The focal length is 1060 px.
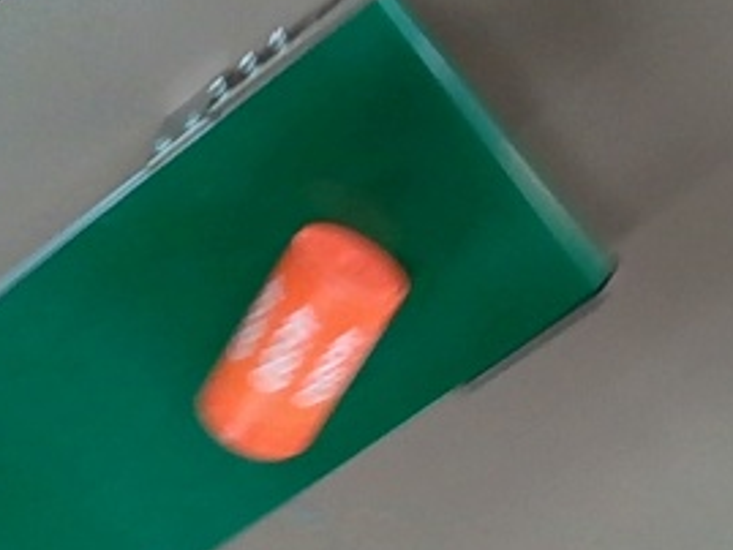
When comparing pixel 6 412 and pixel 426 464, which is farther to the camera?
pixel 426 464

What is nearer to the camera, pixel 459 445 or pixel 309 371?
pixel 309 371

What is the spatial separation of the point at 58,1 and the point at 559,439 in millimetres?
318

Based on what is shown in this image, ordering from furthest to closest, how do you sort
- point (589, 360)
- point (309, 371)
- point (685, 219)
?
1. point (589, 360)
2. point (685, 219)
3. point (309, 371)

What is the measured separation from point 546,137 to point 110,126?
0.191m

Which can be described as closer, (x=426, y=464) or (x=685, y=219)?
(x=685, y=219)

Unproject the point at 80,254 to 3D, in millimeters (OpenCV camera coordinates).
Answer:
(-109, -8, 414)

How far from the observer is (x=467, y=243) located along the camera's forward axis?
1.360ft

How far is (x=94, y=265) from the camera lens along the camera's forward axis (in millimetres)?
416

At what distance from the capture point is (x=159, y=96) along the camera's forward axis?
0.458 metres

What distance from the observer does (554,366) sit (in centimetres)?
52.3

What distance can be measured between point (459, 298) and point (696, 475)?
21.5 centimetres

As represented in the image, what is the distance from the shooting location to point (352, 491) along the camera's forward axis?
0.556 m

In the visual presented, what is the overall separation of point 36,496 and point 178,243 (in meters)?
0.137

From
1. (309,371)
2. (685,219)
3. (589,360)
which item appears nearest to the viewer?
(309,371)

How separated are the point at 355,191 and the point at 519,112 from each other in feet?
0.325

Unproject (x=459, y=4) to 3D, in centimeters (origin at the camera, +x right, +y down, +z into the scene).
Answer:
(3.9, -11.4, 43.9)

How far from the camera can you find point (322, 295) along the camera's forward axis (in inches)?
15.09

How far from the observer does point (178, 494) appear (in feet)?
1.522

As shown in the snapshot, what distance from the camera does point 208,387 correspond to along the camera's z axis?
1.363ft

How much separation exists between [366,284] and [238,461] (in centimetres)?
11.6

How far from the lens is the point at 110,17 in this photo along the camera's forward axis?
44.2 cm

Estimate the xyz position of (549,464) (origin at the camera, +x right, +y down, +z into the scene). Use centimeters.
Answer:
(9.6, 9.9, 55.0)
